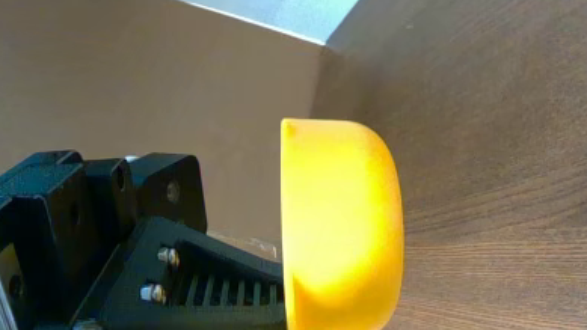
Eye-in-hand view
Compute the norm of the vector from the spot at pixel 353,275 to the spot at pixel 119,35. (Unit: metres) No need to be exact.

0.88

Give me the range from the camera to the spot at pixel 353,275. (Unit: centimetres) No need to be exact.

11

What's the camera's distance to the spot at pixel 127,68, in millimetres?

880

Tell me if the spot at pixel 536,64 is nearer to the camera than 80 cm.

yes

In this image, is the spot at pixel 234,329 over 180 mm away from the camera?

no

